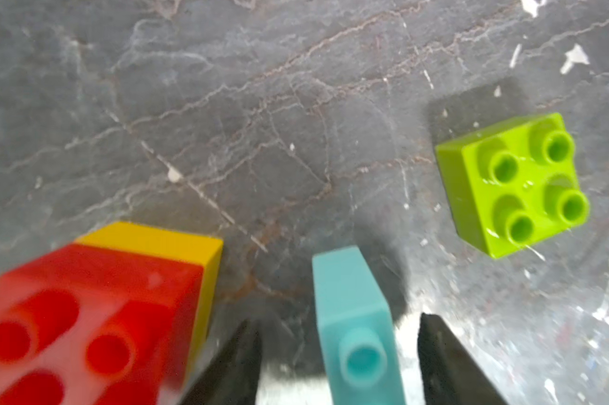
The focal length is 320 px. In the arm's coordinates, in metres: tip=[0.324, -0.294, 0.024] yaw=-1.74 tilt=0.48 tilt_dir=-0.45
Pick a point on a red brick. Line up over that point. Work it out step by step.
Red brick: at (84, 345)
Going straight down, the gripper lands at: (340, 339)
Offset right in the image ≈ -0.049 m
Offset up in the image ≈ 0.021 m
Image right, in the arm's axes = (cos(yaw), sin(yaw)) = (cos(-1.74), sin(-1.74)) = (-0.168, -0.986)
Image up, in the arm's axes = (-sin(yaw), cos(yaw)) = (0.986, -0.168)
Move = offset right × image right + offset up × image up = -0.049 × (-0.168, -0.986) + 0.021 × (0.986, -0.168) = (0.029, 0.045) m
Target = tip + move = (0.324, -0.294) + (0.029, 0.045) = (0.353, -0.249) m
Distance to move = √(0.029² + 0.045²) = 0.054 m
Lined up before moving (within 0.02 m)? 0.054 ≥ 0.02, so no
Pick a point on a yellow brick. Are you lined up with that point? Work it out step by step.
Yellow brick: at (163, 240)
Going straight down, the gripper lands at: (340, 339)
Offset right in the image ≈ -0.050 m
Offset up in the image ≈ 0.030 m
Image right, in the arm's axes = (cos(yaw), sin(yaw)) = (cos(-1.74), sin(-1.74)) = (-0.168, -0.986)
Image up, in the arm's axes = (-sin(yaw), cos(yaw)) = (0.986, -0.168)
Move = offset right × image right + offset up × image up = -0.050 × (-0.168, -0.986) + 0.030 × (0.986, -0.168) = (0.038, 0.044) m
Target = tip + move = (0.324, -0.294) + (0.038, 0.044) = (0.362, -0.250) m
Distance to move = √(0.038² + 0.044²) = 0.058 m
Lined up (within 0.02 m)? 0.058 ≥ 0.02, so no
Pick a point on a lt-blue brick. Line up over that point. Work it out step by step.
Lt-blue brick: at (349, 281)
Going straight down, the gripper lands at: (340, 339)
Offset right in the image ≈ 0.000 m
Offset up in the image ≈ 0.021 m
Image right, in the arm's axes = (cos(yaw), sin(yaw)) = (cos(-1.74), sin(-1.74)) = (-0.168, -0.986)
Image up, in the arm's axes = (-sin(yaw), cos(yaw)) = (0.986, -0.168)
Move = offset right × image right + offset up × image up = 0.000 × (-0.168, -0.986) + 0.021 × (0.986, -0.168) = (0.021, -0.004) m
Target = tip + move = (0.324, -0.294) + (0.021, -0.004) = (0.345, -0.298) m
Distance to move = √(0.021² + (-0.004)²) = 0.021 m
Lined up before moving (within 0.02 m)? 0.021 ≥ 0.02, so no
